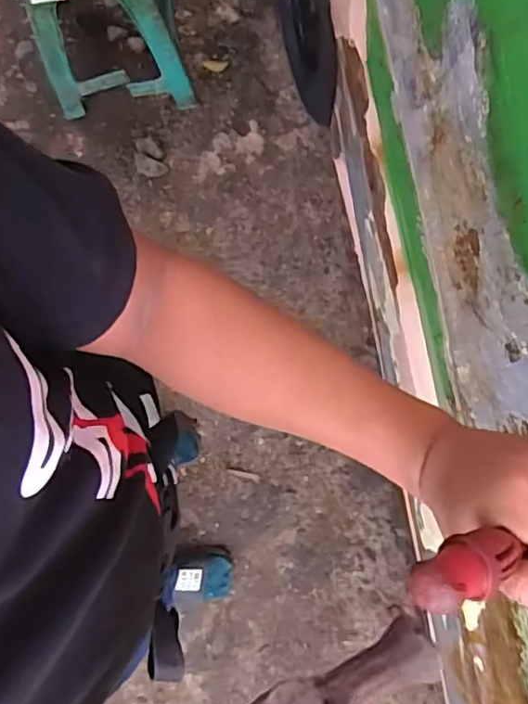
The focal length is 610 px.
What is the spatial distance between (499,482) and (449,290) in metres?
0.38

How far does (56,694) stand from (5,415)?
0.16 metres

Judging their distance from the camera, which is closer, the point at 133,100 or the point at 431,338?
the point at 431,338

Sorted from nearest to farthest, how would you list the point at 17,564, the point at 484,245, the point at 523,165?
1. the point at 17,564
2. the point at 523,165
3. the point at 484,245

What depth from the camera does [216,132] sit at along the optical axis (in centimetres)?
138.8

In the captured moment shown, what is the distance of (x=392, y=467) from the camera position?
37.4 cm

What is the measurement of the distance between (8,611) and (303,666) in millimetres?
1239

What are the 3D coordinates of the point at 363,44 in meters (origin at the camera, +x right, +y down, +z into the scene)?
(0.128, -0.405, 0.779)

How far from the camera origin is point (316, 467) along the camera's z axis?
141.3 cm

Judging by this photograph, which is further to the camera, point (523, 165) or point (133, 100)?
point (133, 100)

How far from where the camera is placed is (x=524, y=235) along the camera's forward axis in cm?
47.7

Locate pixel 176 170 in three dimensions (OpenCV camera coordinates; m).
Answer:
(-0.209, -0.434, 1.396)

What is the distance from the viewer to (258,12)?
54.31 inches

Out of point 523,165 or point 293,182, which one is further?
point 293,182

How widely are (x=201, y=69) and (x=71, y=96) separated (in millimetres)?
309

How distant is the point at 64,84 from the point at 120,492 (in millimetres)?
1181

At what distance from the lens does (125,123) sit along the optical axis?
4.586ft

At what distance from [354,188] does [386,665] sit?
0.82 metres

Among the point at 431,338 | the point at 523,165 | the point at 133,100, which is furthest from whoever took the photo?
the point at 133,100

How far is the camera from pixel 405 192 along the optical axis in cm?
75.5

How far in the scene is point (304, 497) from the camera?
4.636 ft

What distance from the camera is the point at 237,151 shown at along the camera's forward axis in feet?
4.59

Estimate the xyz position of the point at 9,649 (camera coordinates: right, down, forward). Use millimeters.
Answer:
(-107, 122, 258)
